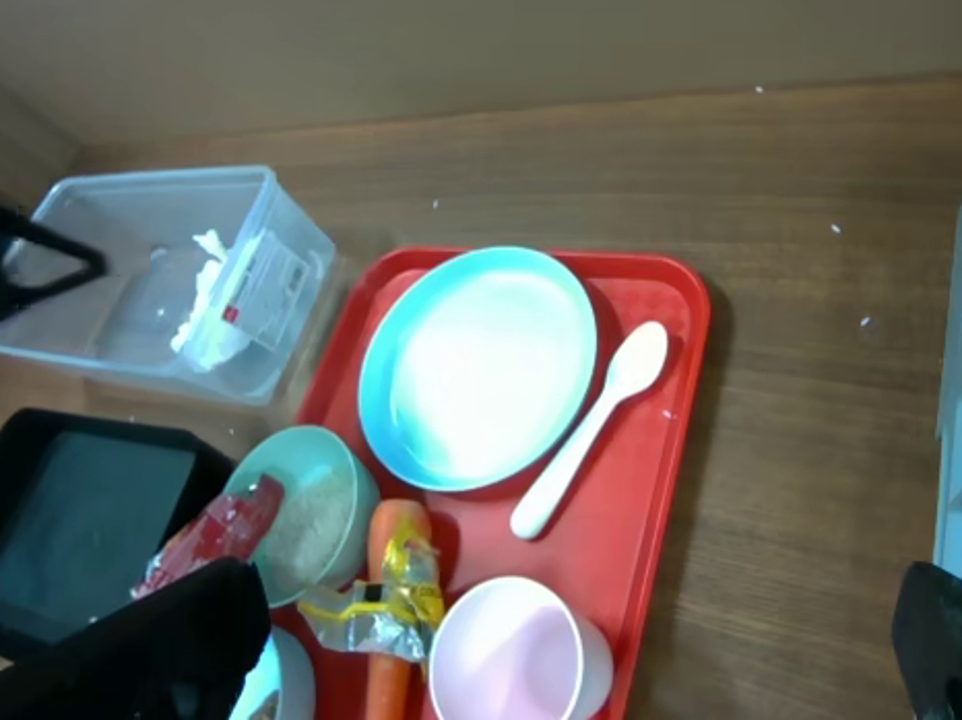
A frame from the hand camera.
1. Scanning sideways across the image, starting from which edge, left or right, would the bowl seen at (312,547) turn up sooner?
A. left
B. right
A.
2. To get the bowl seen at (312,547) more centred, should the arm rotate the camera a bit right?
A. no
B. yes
A.
